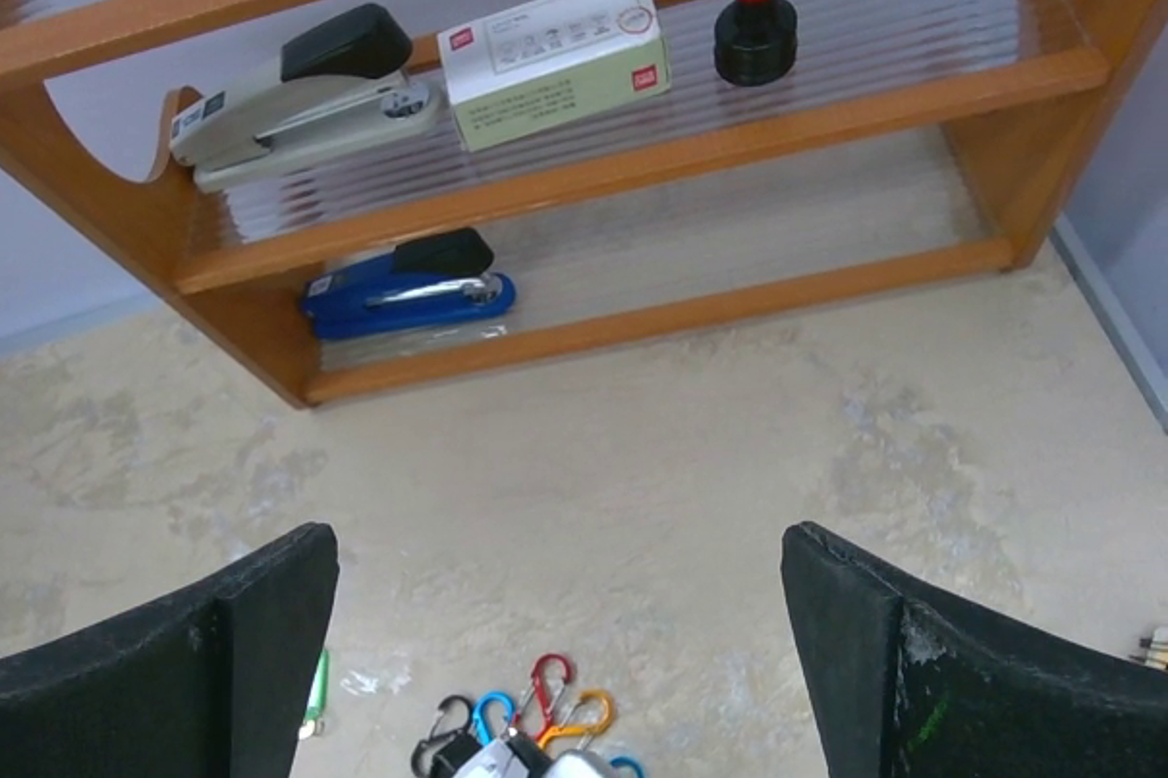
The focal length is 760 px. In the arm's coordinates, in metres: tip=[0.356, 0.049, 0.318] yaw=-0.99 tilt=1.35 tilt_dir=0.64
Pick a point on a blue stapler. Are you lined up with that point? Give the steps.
Blue stapler: at (437, 280)
Spot straight below the gripper: (690, 721)
Error right in the picture ~ -0.144 m
Error up in the picture ~ 0.280 m
Picture right, in the arm's axes = (cos(yaw), sin(yaw)) = (cos(-0.99), sin(-0.99)) = (0.549, -0.836)
Picture up, in the arm's axes = (-sin(yaw), cos(yaw)) = (0.836, 0.549)
Move = error right * picture right + error up * picture up = -0.144 * (0.549, -0.836) + 0.280 * (0.836, 0.549) = (0.155, 0.274) m
Target = tip + move = (0.356, 0.049) + (0.155, 0.274) = (0.511, 0.323) m
Distance to move = sqrt(0.155**2 + 0.274**2) = 0.315 m
Lined up (within 0.02 m)? 0.315 >= 0.02, so no
